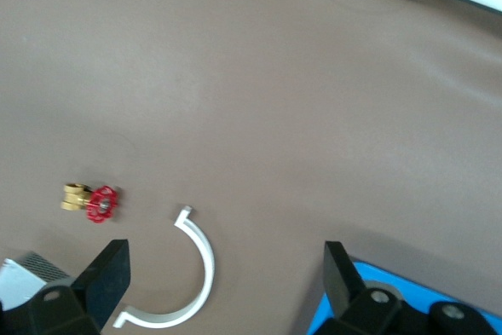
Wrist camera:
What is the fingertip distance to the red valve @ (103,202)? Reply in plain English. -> Roughly 34.6 cm.
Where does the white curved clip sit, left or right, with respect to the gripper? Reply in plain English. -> left
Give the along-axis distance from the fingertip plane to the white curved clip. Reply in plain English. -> Estimated 28.5 cm.
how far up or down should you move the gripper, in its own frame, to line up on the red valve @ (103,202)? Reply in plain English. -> Go 5.7 cm down.
